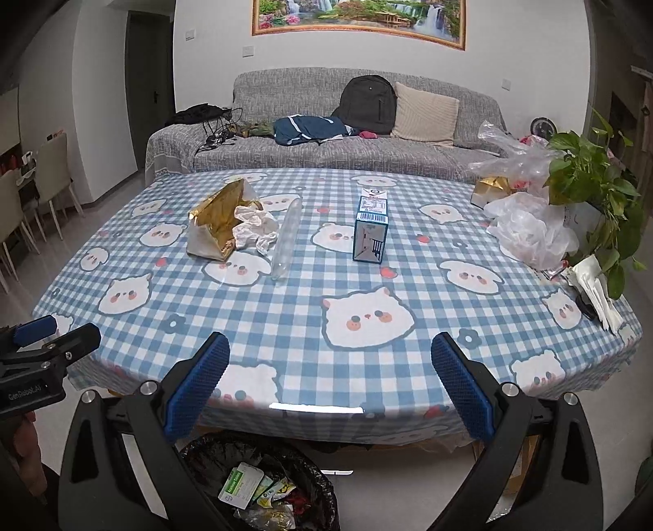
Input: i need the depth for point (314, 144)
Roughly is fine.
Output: The depth is 111 cm.
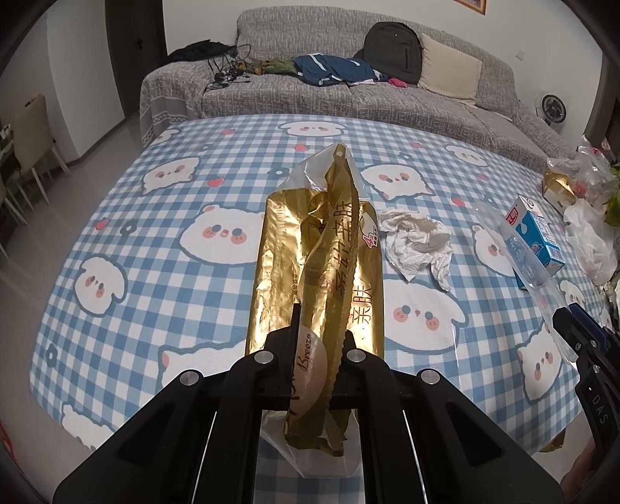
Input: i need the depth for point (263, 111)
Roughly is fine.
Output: The depth is 79 cm.
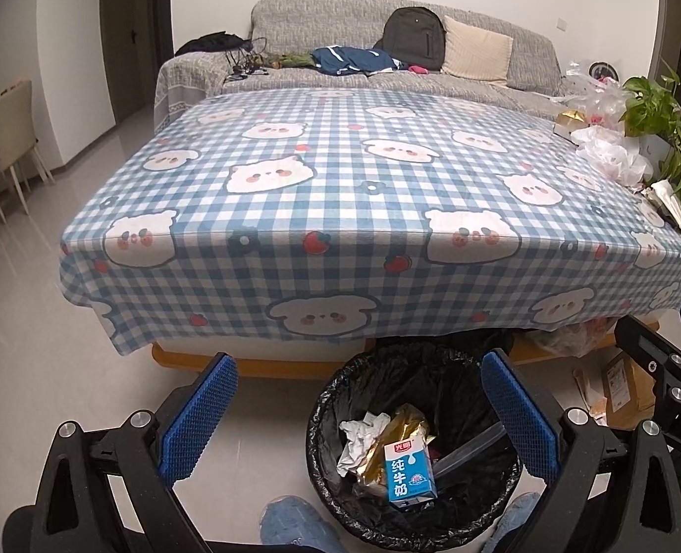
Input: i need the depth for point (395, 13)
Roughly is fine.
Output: The depth is 118 cm.
